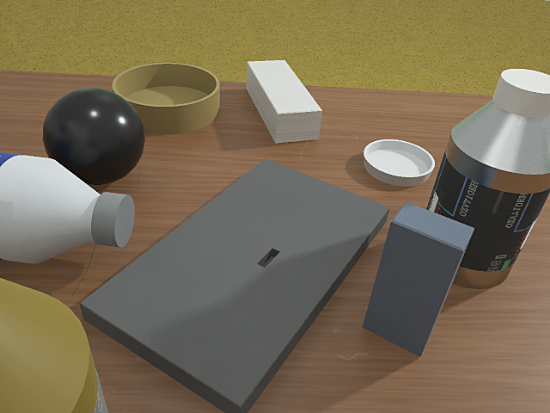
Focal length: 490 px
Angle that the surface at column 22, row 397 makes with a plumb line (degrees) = 33
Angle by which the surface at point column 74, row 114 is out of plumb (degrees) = 54
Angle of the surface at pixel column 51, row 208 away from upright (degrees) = 39
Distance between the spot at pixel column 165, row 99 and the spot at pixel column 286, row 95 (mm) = 119
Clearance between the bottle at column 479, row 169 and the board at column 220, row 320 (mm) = 24
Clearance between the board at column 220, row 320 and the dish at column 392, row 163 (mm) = 43
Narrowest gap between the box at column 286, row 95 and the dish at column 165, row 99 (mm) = 34
